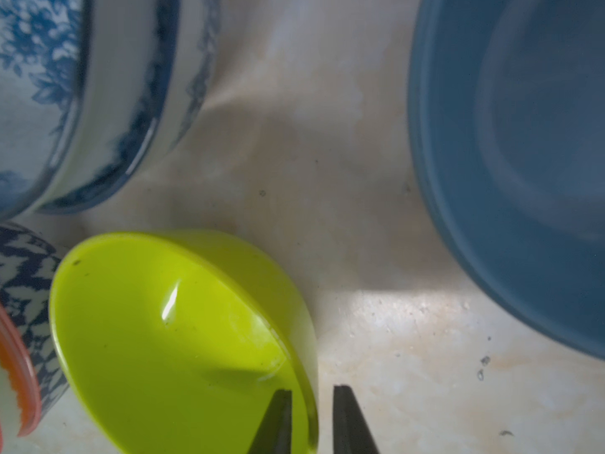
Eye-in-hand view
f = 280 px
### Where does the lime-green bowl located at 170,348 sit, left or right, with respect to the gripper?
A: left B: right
A: left

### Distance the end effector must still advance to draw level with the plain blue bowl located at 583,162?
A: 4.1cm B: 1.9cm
B: 1.9cm

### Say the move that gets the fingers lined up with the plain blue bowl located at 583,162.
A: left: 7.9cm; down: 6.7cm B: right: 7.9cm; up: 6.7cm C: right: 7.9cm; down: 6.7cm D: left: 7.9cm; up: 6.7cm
B: right: 7.9cm; up: 6.7cm

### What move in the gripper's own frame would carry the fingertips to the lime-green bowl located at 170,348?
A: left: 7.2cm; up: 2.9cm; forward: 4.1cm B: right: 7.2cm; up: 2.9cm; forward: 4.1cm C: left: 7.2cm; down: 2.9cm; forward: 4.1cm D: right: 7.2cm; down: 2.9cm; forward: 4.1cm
C: left: 7.2cm; down: 2.9cm; forward: 4.1cm

